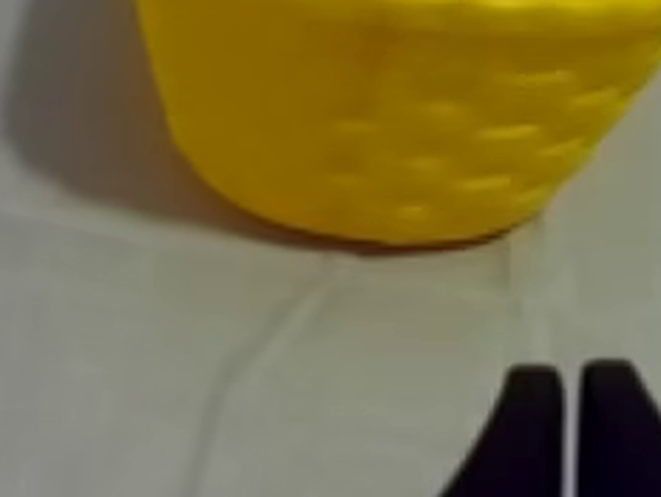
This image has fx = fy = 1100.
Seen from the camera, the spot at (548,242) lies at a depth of 0.397m.
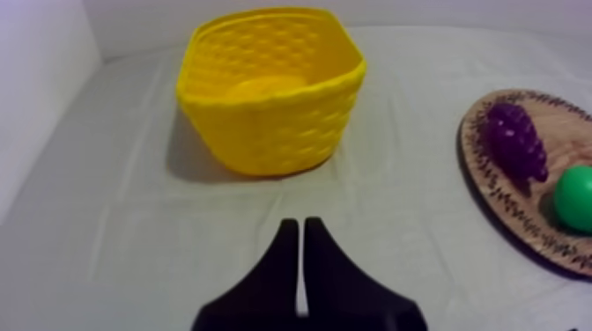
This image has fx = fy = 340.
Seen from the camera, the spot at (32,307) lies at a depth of 0.273m.
